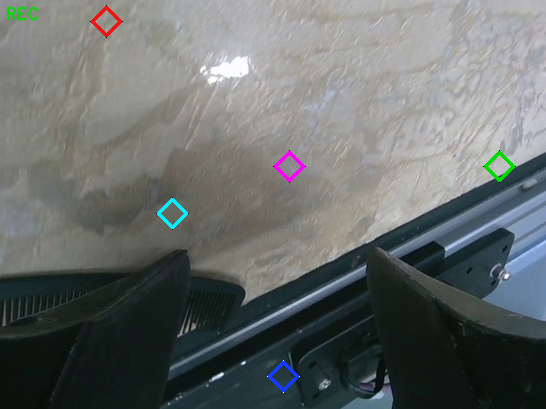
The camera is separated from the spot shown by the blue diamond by 0.226 m.
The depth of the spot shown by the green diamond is 0.240 m.
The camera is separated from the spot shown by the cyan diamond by 0.140 m.
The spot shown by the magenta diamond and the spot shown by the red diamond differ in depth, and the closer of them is the spot shown by the red diamond.
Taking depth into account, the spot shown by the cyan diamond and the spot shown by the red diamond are 0.068 m apart.
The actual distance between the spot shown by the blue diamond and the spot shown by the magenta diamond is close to 0.146 m.
